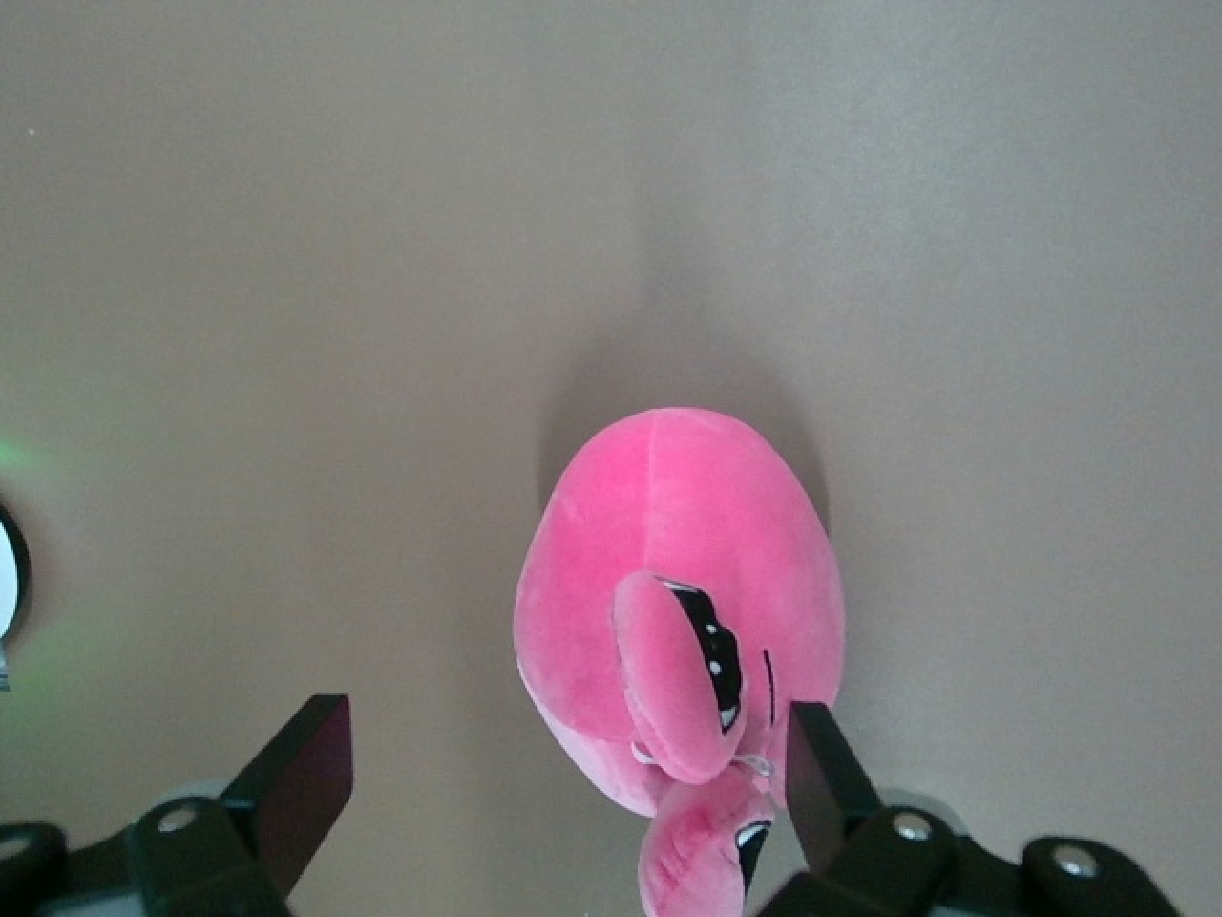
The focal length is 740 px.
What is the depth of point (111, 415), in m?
0.492
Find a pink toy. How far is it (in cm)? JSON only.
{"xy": [680, 610], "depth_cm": 22.9}
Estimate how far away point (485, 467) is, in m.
0.424
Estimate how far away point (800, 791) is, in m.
0.139
